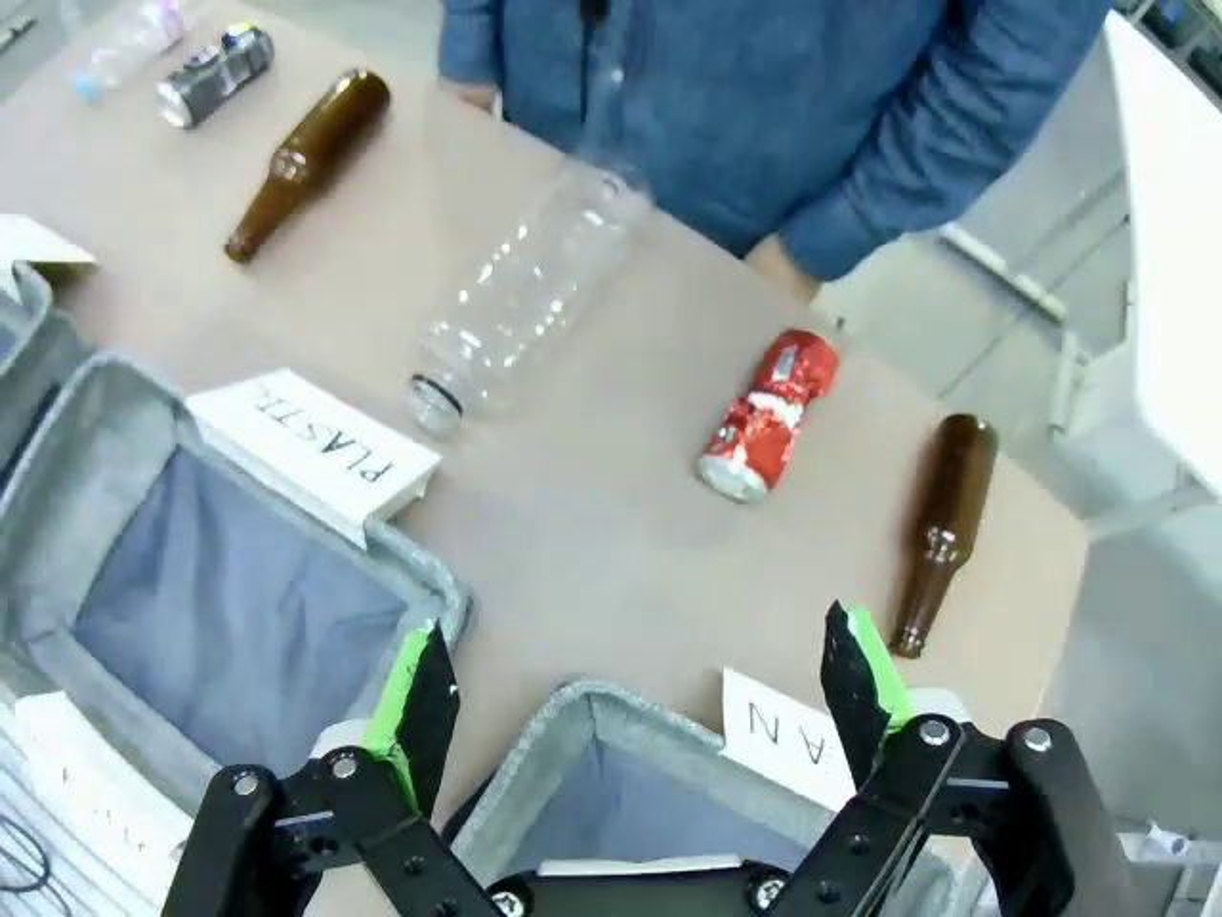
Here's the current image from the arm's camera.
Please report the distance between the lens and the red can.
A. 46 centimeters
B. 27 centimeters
A
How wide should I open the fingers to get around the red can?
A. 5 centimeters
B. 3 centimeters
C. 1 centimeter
A
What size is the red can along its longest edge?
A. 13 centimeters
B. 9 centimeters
A
